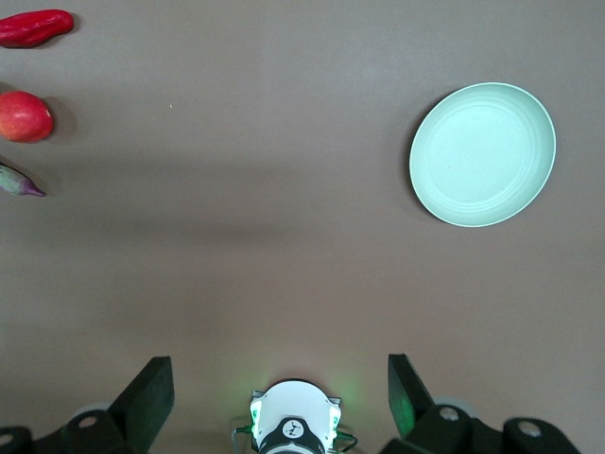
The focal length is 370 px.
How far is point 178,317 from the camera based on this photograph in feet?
2.33

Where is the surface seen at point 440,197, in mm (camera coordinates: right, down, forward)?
(226, -52, 611)

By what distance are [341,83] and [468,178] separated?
0.850 ft

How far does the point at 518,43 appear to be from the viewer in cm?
54.1

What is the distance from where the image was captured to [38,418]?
2.637ft

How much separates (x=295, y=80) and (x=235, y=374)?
0.57m

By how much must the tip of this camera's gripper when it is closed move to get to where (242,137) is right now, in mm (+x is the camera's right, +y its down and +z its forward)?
(-91, -209, 435)

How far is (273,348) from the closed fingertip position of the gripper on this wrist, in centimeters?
59.0

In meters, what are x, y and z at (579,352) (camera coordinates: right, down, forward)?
(0.533, 0.240, 0.701)

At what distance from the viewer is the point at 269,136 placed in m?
0.60

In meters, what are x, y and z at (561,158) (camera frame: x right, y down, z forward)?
(0.419, -0.114, 0.590)

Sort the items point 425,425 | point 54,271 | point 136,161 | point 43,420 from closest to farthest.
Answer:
point 425,425
point 136,161
point 54,271
point 43,420

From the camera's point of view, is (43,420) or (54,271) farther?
(43,420)

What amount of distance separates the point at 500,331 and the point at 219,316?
53.9cm

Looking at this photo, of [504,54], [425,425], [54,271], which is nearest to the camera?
[425,425]

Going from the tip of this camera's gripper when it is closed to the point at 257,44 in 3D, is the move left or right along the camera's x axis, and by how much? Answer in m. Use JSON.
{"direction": "left", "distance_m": 0.061}

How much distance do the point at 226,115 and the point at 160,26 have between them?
0.16 metres

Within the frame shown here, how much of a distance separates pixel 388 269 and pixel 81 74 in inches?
23.85

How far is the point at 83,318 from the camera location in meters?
0.72

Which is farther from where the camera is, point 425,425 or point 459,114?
point 459,114

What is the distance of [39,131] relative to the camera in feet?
1.86

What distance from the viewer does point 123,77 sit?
576 millimetres

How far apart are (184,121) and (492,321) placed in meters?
0.66

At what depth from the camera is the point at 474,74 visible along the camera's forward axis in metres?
0.56

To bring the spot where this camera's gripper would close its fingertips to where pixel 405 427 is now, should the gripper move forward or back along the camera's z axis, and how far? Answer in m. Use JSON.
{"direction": "back", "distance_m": 0.043}

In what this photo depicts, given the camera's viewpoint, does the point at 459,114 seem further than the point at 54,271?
No

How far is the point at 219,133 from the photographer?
1.963ft
